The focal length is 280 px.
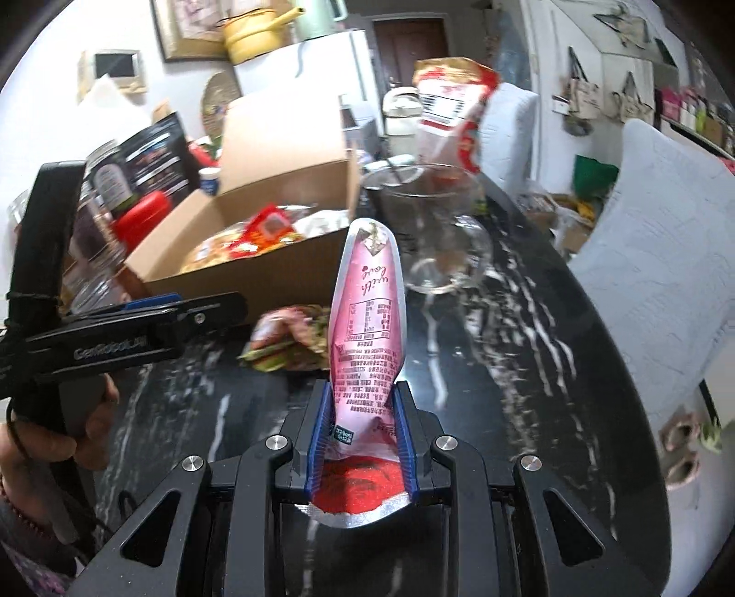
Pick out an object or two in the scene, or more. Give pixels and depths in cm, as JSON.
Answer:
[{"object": "pink snack packet", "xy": [367, 321], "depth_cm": 12.2}]

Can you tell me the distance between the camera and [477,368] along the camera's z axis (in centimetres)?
20.9

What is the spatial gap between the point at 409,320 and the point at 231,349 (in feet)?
0.60

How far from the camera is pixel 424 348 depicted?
233mm

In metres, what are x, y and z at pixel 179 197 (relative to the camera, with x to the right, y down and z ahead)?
(-0.326, -0.207, 0.397)

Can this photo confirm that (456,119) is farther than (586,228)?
No

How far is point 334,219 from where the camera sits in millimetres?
333

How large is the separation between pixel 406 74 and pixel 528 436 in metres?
4.04

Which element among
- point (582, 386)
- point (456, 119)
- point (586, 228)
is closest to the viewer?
point (582, 386)

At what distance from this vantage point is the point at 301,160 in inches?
15.44

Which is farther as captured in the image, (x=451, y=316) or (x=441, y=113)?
(x=441, y=113)

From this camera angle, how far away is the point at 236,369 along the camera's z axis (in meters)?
0.25

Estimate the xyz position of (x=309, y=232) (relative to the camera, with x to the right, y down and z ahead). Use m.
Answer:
(-0.064, -0.099, 0.330)

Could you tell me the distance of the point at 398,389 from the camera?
10.9cm

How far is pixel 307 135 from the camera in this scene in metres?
0.39

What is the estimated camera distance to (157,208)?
317 millimetres

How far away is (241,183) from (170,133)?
184 mm

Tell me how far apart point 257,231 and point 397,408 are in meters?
0.27
